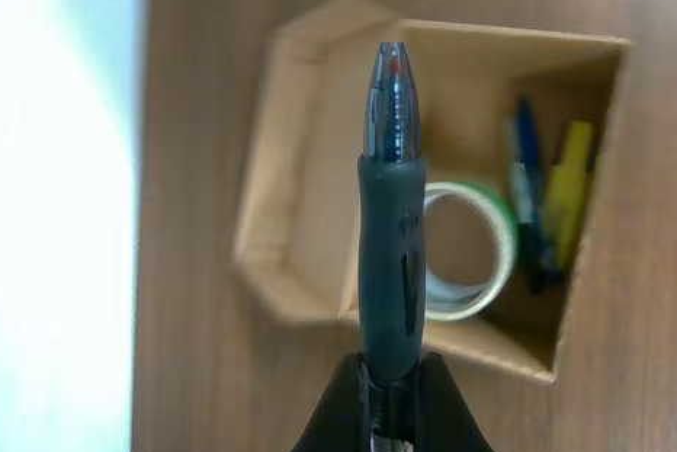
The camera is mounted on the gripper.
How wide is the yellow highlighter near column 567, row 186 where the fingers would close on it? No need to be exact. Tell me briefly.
The yellow highlighter near column 567, row 186: about 3 centimetres.
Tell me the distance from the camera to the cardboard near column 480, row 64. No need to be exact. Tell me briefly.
35 centimetres from the camera.
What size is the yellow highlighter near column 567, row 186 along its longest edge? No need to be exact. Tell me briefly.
That's around 9 centimetres.
